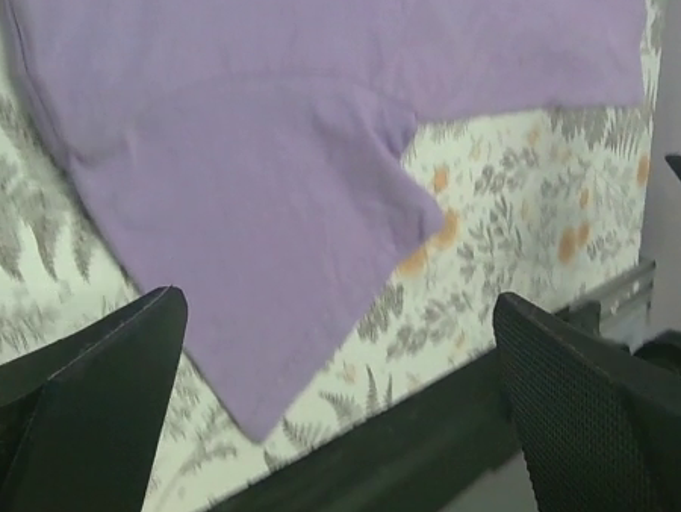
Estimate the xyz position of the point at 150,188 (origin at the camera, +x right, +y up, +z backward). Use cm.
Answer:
(-8.1, 2.9, -25.1)

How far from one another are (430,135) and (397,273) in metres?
0.094

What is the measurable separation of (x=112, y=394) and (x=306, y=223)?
0.727 feet

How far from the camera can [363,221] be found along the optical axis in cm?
35.6

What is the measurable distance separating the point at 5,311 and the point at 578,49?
0.507m

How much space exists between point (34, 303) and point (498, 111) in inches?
13.75

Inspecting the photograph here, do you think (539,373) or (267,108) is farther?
(267,108)

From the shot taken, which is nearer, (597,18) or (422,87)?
(422,87)

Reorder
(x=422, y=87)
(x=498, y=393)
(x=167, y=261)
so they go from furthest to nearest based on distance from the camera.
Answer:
(x=498, y=393) → (x=422, y=87) → (x=167, y=261)

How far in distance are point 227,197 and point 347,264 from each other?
0.319ft

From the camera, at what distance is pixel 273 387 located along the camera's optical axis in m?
0.326

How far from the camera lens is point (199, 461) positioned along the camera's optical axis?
30.1 cm

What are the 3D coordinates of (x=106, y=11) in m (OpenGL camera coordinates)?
(-0.091, 0.095, -0.225)

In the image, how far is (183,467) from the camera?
0.294 metres

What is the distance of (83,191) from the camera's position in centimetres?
23.0

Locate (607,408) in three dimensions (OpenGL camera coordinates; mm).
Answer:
(38, -21, -84)

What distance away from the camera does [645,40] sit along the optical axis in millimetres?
656

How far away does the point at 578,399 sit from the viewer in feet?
0.309

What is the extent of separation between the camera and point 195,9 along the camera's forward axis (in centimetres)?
25.2

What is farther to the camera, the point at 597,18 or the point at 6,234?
the point at 597,18

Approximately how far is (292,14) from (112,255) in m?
0.145

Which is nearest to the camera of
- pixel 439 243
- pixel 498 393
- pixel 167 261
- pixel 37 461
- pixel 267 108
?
pixel 37 461

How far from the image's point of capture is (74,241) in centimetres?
23.4
